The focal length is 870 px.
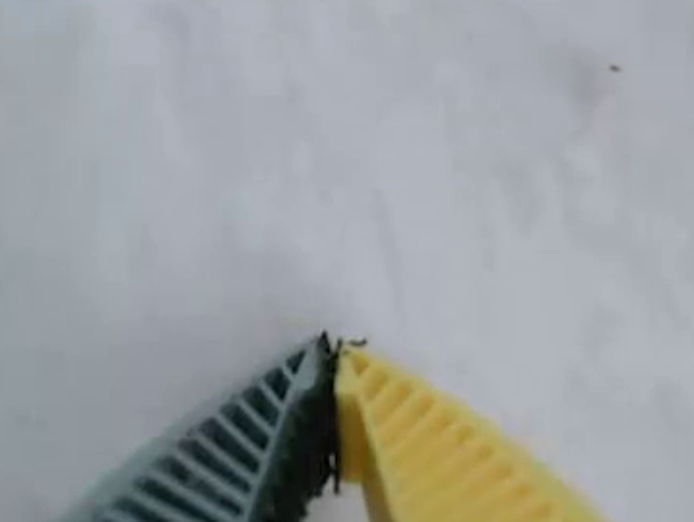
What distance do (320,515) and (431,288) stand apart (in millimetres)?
42

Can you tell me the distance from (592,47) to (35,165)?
0.11 meters

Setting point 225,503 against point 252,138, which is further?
point 252,138

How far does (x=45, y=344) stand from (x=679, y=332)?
11.2 cm

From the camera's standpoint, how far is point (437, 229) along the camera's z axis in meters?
0.16

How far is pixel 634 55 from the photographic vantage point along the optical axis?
0.517ft

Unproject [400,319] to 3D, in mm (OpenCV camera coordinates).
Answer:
(9, 10, 155)

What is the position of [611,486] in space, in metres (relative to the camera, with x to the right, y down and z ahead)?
(0.043, 0.037, 0.146)

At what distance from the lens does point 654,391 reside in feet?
0.48

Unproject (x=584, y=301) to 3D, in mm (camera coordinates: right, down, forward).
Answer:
(41, 7, 151)

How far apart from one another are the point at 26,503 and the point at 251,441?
0.211 feet

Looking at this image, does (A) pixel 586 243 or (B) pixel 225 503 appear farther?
(A) pixel 586 243

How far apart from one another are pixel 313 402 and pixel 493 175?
59mm

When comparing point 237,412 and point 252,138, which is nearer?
point 237,412

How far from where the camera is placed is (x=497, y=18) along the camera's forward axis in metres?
0.16

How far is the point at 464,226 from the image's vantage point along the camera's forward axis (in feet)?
0.51

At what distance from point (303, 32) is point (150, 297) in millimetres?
58

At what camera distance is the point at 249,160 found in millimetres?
164

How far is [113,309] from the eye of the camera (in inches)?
6.38

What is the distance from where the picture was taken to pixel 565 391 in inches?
5.88

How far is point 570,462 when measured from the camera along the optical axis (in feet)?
0.48
